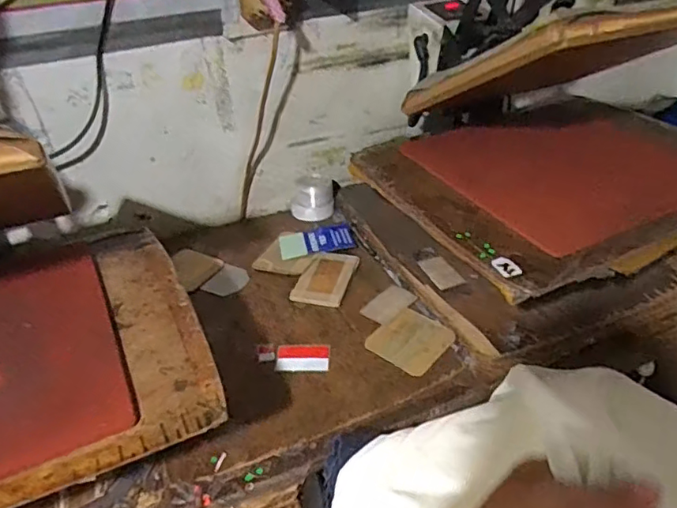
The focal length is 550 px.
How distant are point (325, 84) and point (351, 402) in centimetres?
67.1

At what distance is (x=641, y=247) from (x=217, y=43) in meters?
0.776

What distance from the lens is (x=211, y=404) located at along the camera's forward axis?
0.588 m

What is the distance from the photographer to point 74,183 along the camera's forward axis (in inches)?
40.12

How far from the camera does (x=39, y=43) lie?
35.66 inches

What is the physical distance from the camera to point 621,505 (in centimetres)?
29.7

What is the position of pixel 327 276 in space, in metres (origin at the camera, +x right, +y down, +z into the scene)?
(-0.021, 0.042, 1.020)

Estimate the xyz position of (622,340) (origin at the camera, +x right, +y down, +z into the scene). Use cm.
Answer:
(47.5, 14.4, 93.0)

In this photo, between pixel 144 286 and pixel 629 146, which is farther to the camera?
pixel 629 146

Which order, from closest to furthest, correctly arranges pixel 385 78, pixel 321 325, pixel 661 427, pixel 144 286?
1. pixel 661 427
2. pixel 144 286
3. pixel 321 325
4. pixel 385 78

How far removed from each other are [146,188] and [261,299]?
0.343 m

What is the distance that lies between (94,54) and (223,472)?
73.2 centimetres

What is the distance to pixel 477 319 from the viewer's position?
904mm

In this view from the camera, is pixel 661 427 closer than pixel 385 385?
Yes

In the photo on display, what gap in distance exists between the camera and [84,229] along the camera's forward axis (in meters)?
1.080

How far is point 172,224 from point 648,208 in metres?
0.879

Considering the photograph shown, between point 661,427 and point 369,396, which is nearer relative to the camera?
point 661,427

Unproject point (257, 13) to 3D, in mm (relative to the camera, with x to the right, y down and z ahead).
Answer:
(-146, -437, 1002)

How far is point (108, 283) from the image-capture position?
76.5 cm

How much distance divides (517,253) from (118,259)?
1.850 feet

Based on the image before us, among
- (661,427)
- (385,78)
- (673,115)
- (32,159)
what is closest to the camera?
(32,159)

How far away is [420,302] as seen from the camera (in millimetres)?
970

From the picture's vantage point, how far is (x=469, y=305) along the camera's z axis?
0.935m
